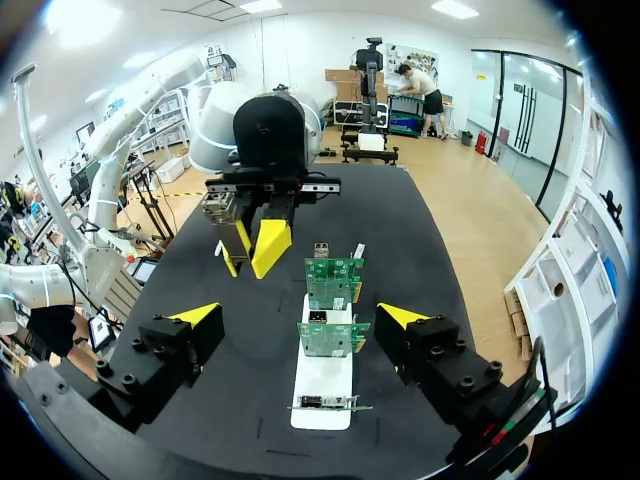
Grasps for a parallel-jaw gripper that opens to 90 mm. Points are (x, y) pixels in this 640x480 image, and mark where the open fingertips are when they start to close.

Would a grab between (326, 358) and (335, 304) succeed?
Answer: Yes

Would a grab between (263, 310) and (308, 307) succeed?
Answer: No

